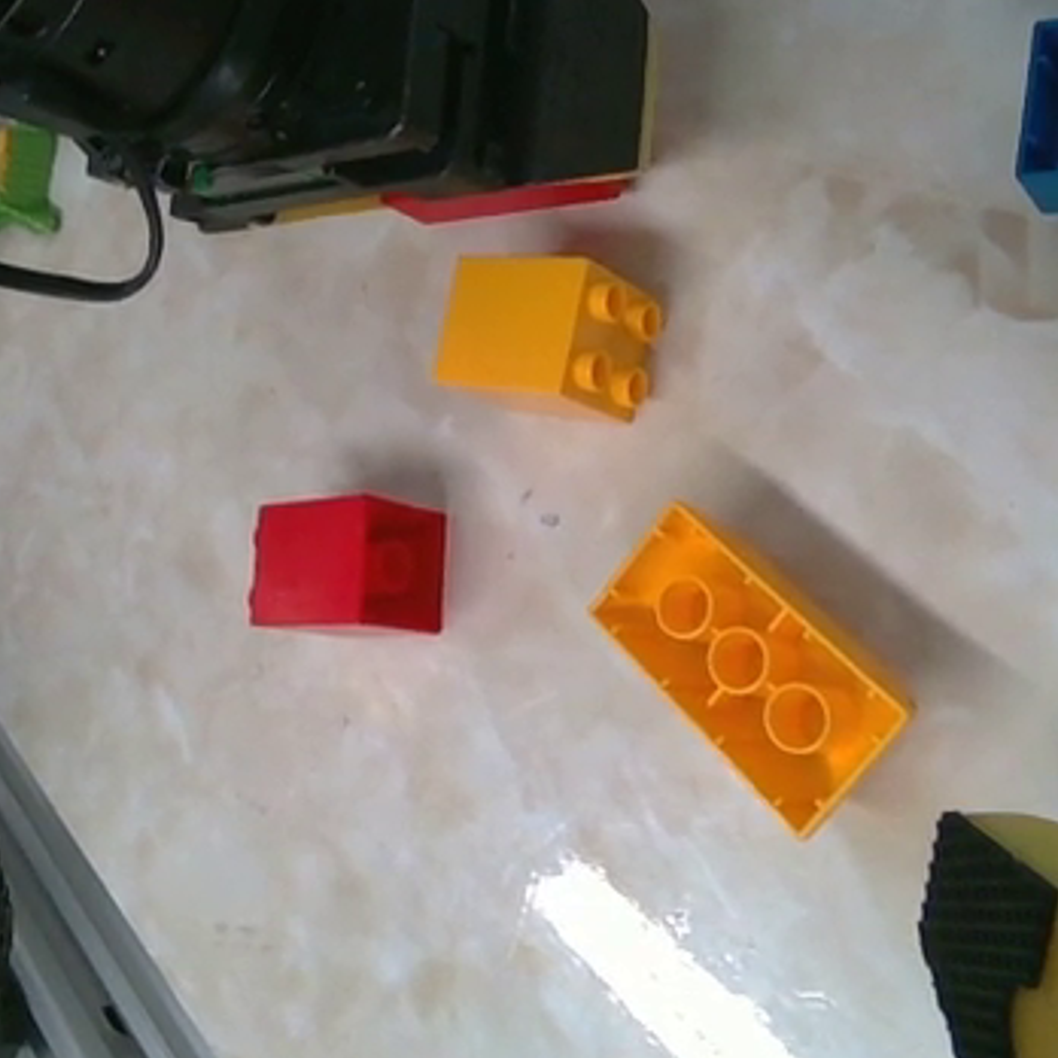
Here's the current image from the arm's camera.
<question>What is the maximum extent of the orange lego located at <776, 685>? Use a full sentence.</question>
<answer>Judging from the image, the orange lego located at <776, 685> is about 6.2 centimetres long.</answer>
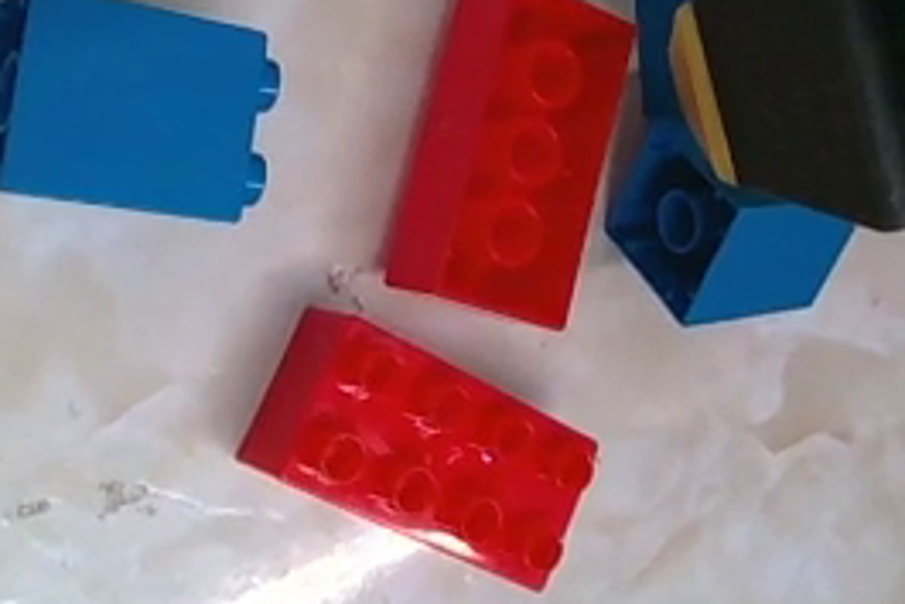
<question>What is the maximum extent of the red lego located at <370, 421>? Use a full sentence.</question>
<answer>Judging from the image, the red lego located at <370, 421> is about 6.5 centimetres long.</answer>
